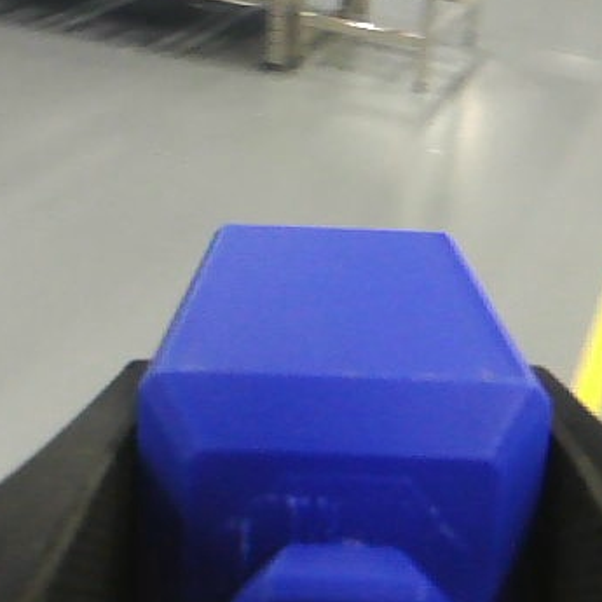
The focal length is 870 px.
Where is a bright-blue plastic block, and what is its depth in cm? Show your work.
Position in the image: (339, 391)
Opposite edges: (140, 442), (547, 442)
Size in pixels = 547 - 140 = 407 px
True size ~ 4.6 cm
Depth = focal length * true size / size in pixels = 870 * 4.6 / 407 = 9.8 cm
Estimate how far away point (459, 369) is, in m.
0.103
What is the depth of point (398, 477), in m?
0.092
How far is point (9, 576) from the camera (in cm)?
6.9
